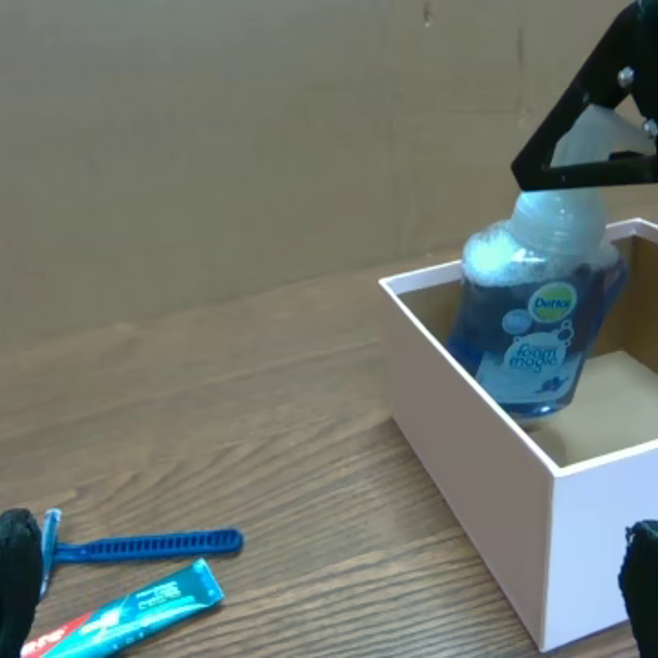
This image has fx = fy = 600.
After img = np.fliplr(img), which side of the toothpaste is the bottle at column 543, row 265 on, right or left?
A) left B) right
A
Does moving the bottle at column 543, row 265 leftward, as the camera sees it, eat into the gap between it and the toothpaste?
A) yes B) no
A
